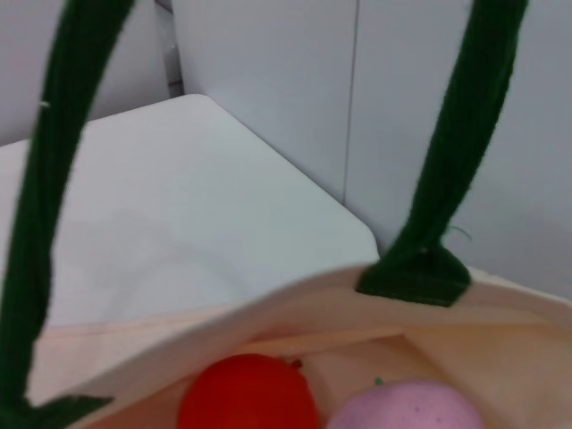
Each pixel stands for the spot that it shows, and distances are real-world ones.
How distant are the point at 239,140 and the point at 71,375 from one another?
1.166 ft

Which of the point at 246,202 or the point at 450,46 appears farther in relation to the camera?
the point at 246,202

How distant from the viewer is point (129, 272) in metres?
0.481

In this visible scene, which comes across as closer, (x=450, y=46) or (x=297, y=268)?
(x=450, y=46)

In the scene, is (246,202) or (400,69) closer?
(400,69)

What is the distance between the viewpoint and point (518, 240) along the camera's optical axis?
37.6cm

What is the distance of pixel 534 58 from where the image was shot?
12.50 inches

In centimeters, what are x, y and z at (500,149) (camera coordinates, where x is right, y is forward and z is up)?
(13.8, 36.1, 4.4)

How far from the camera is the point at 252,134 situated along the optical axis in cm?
67.9

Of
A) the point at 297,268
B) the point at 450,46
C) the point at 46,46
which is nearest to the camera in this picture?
the point at 450,46

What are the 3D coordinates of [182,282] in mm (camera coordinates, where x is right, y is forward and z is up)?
(-94, 467, -58)

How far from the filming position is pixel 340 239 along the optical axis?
509 mm

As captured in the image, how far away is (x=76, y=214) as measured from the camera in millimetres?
552

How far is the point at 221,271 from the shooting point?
47.8 centimetres

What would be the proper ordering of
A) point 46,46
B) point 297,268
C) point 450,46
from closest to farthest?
point 450,46 < point 297,268 < point 46,46

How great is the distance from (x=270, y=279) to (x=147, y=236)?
0.447ft

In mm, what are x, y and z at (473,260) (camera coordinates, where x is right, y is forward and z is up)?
(140, 421, -35)

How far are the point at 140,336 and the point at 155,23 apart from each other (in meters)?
0.498

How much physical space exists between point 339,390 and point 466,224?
0.156m

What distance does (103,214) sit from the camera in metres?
0.550

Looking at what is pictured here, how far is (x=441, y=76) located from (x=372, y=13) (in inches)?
3.21

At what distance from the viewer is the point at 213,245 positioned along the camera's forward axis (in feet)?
1.664

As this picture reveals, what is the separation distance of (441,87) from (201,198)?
28.1cm
